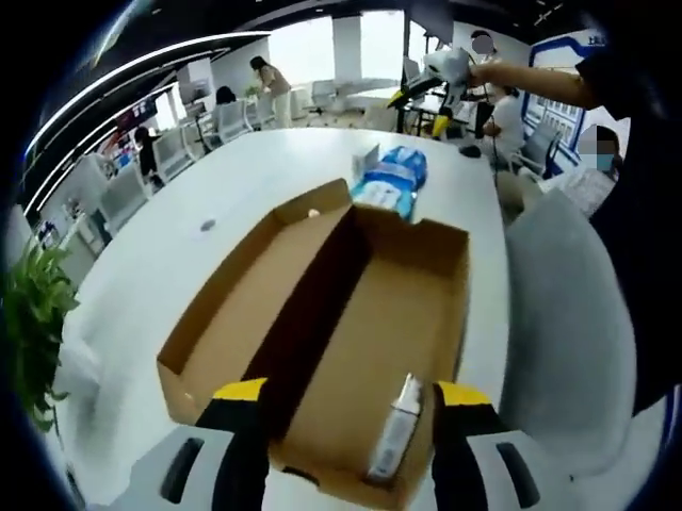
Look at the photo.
Input: Could you check if point (416,367) is closer to the camera than 10 cm?
Output: No.
Input: What is the depth value of point (297,336)? Answer in centimetres. Answer in a sentence.
Output: Point (297,336) lies at roughly 22.4 cm from the camera.
Input: Which one is less deep in the scene, point (538,308) or point (328,427)? Answer in a sentence.
Output: Of the two, point (538,308) and point (328,427), the one nearest the camera is point (328,427).
Input: farther from camera: point (481,441) or point (528,201)? Answer in a sentence.
Output: Of the two, point (481,441) and point (528,201), the farther is point (528,201).
